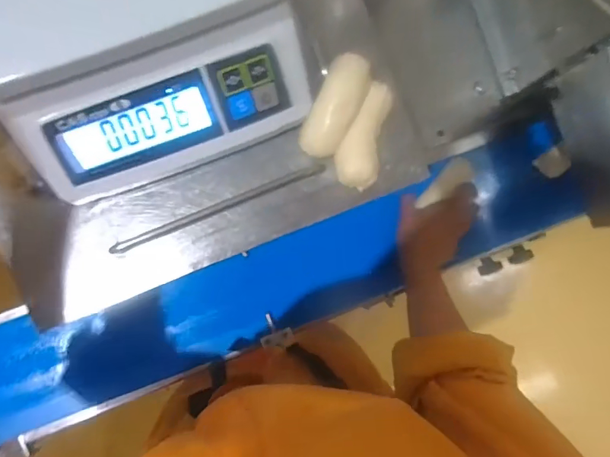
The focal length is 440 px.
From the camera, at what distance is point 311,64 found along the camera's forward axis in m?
0.411

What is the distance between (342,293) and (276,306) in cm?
9.8

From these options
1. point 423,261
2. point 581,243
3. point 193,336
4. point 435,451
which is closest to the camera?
point 435,451

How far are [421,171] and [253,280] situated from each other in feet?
0.944

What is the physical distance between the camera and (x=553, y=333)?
81.05 inches

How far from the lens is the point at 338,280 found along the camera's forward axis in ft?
2.104

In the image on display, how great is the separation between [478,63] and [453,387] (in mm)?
538

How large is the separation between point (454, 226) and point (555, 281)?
5.483 ft

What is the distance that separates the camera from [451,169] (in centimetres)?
62.4

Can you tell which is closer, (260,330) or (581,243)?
(260,330)

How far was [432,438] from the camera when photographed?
24.4 cm

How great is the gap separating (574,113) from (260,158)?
39.8cm

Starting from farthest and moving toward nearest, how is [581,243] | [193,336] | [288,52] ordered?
[581,243] > [193,336] > [288,52]

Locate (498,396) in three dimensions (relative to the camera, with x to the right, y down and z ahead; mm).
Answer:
(165, 145, 370)

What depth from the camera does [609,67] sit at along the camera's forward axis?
1.642 feet

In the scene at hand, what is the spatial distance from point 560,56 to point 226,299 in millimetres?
551

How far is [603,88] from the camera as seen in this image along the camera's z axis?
513 mm

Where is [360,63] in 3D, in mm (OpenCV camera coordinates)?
(50, -148, 427)

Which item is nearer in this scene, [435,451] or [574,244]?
[435,451]

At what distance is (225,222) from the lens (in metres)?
0.443

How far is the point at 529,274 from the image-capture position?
2065mm

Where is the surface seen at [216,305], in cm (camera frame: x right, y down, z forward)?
(-12.7, 11.3, 62.1)
